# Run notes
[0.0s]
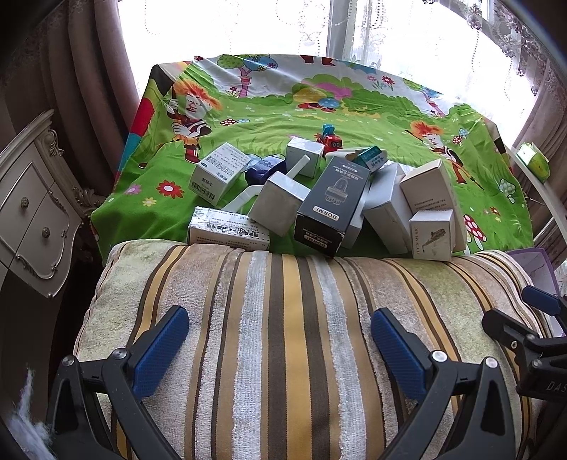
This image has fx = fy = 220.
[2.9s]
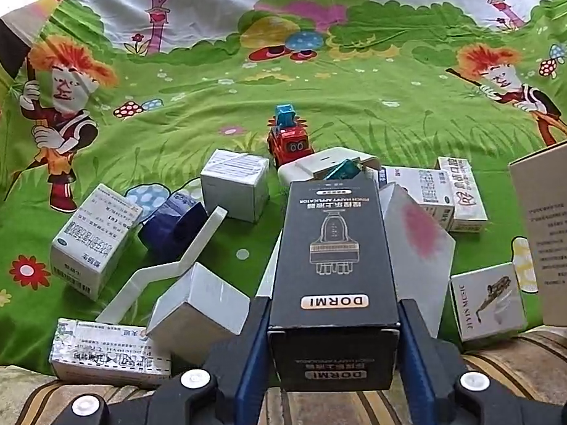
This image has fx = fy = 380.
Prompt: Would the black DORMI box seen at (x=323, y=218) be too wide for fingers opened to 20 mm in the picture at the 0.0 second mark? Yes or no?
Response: yes

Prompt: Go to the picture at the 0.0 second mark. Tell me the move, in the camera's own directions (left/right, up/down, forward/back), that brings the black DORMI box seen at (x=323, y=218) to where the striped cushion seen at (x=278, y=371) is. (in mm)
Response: 32 left; 76 down; 67 back

